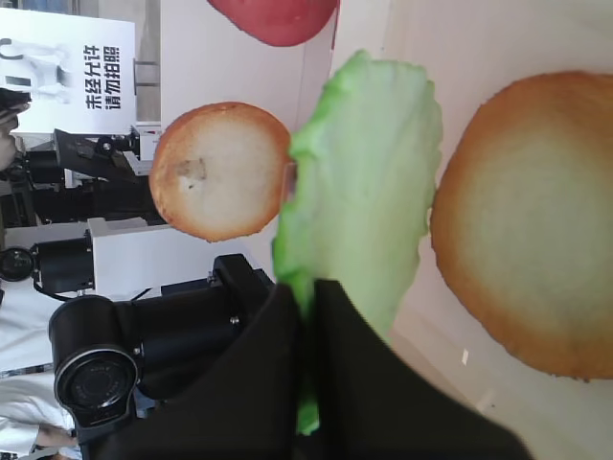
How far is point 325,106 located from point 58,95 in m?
2.812

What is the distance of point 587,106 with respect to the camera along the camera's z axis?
14.1 centimetres

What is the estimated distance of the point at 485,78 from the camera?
0.189 metres

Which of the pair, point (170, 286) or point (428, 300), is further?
point (170, 286)

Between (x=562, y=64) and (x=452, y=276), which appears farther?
(x=452, y=276)

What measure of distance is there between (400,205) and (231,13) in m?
0.141

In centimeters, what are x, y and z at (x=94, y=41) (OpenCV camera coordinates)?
(-114.7, -92.6, 251.8)

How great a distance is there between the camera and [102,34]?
2528mm

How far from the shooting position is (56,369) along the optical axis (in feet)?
1.218

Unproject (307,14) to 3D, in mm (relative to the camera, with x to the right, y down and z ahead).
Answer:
(-1, -105, 247)

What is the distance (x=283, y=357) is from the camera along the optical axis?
0.265 ft

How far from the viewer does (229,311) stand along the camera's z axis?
0.454 meters

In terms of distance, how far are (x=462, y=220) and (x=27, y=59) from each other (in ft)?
9.067

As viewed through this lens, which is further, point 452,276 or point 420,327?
point 420,327

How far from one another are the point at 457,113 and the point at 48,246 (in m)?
0.871

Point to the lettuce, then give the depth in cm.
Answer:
[369, 183], 14.0 cm

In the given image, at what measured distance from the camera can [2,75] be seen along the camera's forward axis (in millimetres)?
2347

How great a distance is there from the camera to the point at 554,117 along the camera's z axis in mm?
150
